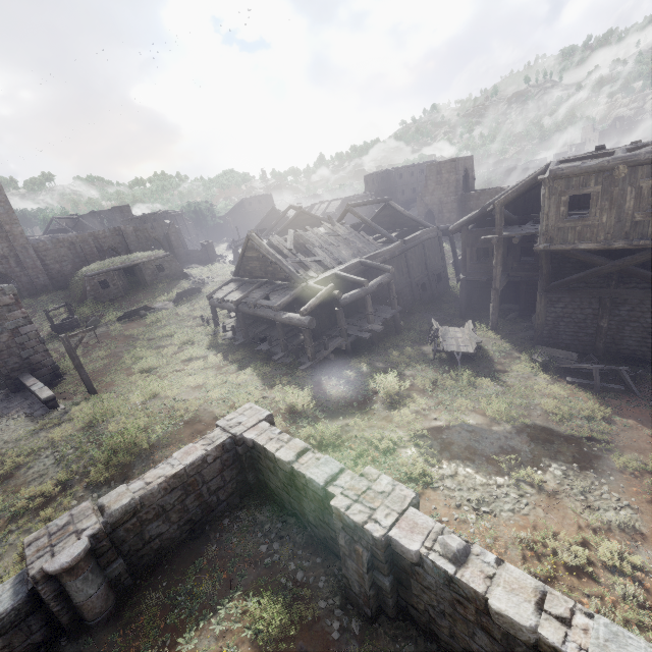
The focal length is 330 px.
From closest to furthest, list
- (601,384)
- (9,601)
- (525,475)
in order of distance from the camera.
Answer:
(9,601) → (525,475) → (601,384)

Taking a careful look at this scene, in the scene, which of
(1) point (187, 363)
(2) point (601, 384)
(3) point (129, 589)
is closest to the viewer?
(3) point (129, 589)

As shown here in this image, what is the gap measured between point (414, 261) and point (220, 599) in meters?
22.7

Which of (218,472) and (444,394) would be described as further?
(444,394)

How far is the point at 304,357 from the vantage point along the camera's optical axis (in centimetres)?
1769

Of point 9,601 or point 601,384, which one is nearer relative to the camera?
point 9,601

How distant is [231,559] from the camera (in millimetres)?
8234

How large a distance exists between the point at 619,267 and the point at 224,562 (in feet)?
58.2

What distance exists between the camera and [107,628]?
706cm

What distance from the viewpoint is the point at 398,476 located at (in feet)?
33.5

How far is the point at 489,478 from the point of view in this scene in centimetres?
990

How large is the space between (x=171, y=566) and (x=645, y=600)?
1055 cm

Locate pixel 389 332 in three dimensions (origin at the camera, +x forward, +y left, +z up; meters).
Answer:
(21.61, -4.22, -0.44)

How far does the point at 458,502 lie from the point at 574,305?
40.9 feet

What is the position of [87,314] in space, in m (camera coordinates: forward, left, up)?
(28.86, 21.15, 1.04)

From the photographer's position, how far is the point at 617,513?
8.45m

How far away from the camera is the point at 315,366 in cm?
1645

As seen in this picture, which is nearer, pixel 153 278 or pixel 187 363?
pixel 187 363

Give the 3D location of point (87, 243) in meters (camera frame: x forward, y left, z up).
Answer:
(36.09, 26.45, 9.08)

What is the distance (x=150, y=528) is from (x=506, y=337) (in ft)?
59.7

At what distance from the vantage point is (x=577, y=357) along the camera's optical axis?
595 inches

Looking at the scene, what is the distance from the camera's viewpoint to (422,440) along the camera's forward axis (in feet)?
38.3

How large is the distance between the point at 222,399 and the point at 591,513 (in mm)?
13122
